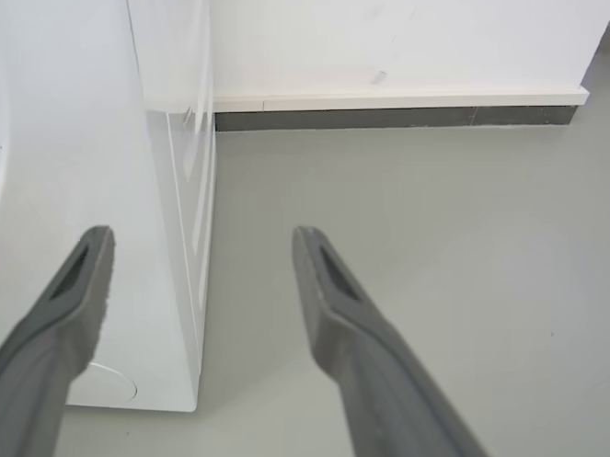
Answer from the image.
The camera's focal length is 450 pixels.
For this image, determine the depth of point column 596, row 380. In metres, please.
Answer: 0.602
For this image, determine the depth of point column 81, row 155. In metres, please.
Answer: 0.231
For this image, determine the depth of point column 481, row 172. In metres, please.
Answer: 0.869
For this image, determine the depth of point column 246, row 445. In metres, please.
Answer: 0.495
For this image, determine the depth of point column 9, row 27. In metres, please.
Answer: 0.177
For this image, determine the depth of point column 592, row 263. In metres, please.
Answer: 0.733
